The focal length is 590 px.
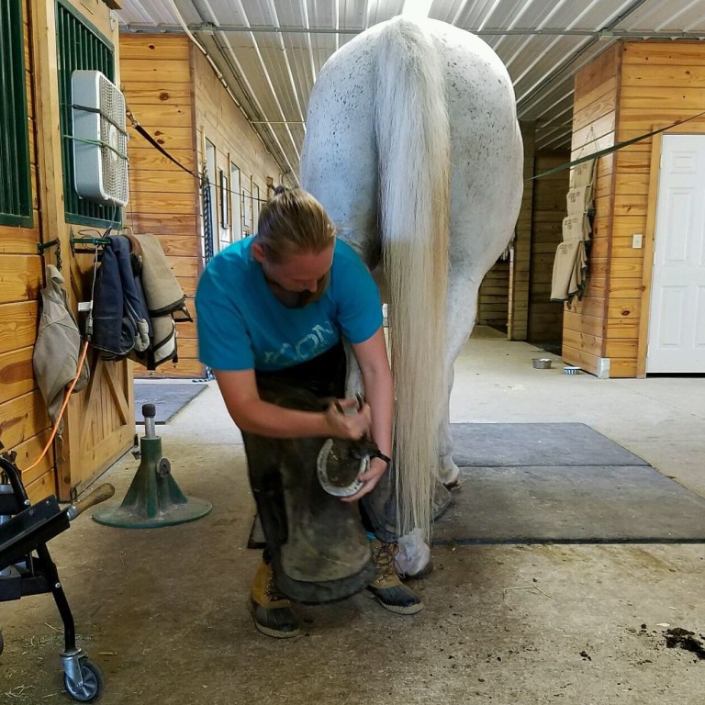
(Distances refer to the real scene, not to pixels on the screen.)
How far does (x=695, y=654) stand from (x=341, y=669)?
745 mm

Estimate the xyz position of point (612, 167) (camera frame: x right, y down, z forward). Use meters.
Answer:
(2.06, -1.46, 4.67)

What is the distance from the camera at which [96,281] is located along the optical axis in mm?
2176

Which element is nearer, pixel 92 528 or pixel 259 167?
pixel 92 528

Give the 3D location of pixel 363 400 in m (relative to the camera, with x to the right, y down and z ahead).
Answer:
(0.02, 0.11, 1.32)

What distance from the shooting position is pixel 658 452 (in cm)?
271

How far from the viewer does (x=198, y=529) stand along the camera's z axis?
6.15 ft

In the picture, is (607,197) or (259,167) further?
(259,167)

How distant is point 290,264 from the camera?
1101mm

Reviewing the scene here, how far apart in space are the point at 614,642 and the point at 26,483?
1.70 metres

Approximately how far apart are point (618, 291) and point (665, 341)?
594 mm

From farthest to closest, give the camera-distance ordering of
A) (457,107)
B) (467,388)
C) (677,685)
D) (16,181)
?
(467,388), (16,181), (457,107), (677,685)

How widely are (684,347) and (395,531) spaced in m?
4.33

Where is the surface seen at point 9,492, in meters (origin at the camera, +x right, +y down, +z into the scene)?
(-0.68, 0.28, 1.17)

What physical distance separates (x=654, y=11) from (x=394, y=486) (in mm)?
4311

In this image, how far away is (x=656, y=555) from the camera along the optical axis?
1.69 metres

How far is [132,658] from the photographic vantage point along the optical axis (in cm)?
123

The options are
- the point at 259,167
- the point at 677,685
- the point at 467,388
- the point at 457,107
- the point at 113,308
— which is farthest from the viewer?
the point at 259,167

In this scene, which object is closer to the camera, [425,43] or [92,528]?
[425,43]

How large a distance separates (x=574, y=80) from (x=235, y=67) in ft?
10.4

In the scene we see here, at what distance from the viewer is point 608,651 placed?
4.13 feet

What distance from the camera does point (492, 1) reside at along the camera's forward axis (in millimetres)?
3857

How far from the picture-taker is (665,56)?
4.54 meters
